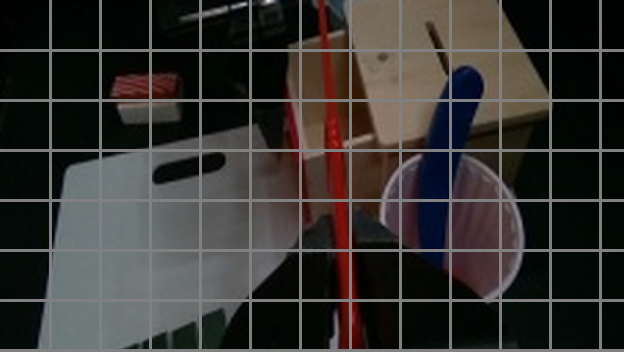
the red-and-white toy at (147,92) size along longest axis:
73 mm
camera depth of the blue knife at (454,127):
313 mm
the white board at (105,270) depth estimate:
418 mm
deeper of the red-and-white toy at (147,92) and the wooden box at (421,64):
the red-and-white toy
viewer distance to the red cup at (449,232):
362 mm
